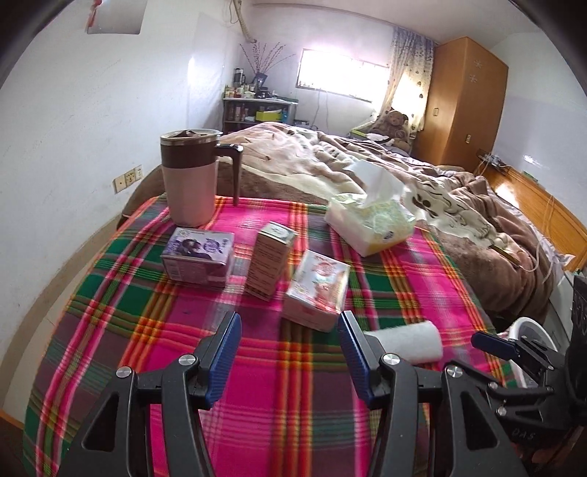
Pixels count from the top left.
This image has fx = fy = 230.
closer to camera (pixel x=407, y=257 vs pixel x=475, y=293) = pixel x=407, y=257
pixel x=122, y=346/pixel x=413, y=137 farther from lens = pixel x=413, y=137
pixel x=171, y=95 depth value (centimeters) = 108.6
